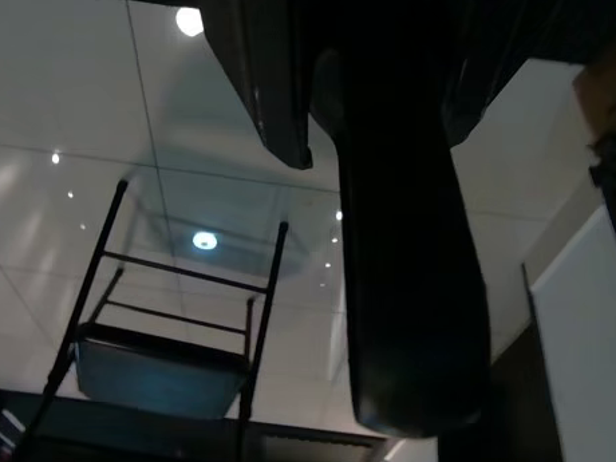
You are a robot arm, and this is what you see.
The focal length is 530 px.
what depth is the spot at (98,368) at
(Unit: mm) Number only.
1012
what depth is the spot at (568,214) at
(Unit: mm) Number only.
1018
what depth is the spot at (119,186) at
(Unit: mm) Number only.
1072
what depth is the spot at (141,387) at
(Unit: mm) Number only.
1065
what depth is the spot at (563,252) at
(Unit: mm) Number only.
1029
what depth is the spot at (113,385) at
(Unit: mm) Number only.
1072
